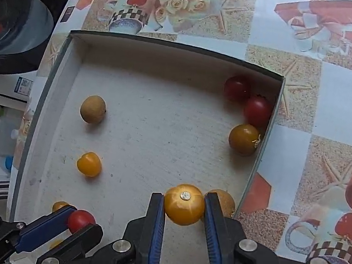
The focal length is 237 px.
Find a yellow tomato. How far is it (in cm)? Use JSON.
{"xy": [184, 204], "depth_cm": 11.5}
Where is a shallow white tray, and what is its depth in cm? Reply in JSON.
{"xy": [150, 41], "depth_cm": 18.1}
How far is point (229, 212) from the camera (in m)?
0.15
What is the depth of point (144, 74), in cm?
20.9
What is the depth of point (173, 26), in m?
0.21
